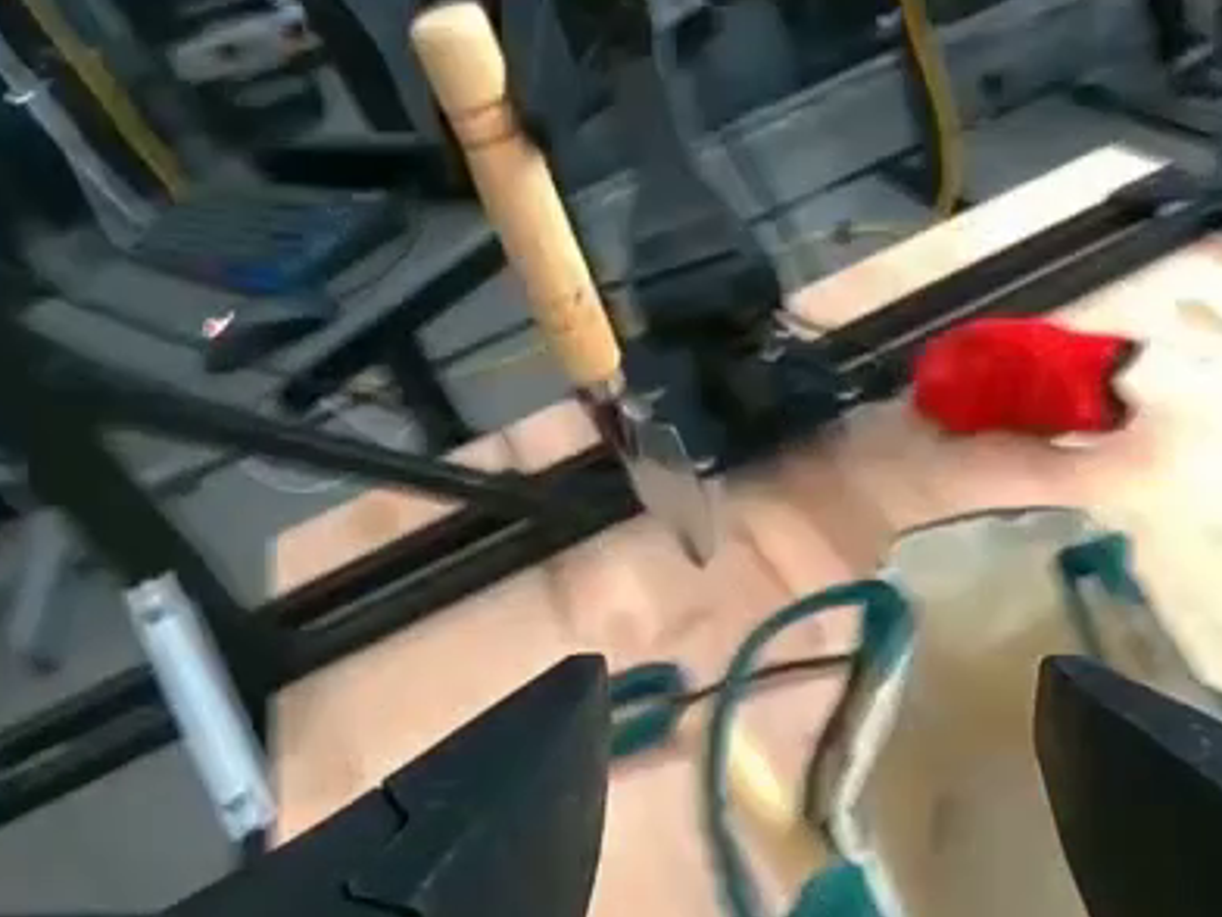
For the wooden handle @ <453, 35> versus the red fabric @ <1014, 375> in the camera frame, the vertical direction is up.
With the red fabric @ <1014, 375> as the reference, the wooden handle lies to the left in the picture.
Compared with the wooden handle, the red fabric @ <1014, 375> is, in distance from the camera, farther.
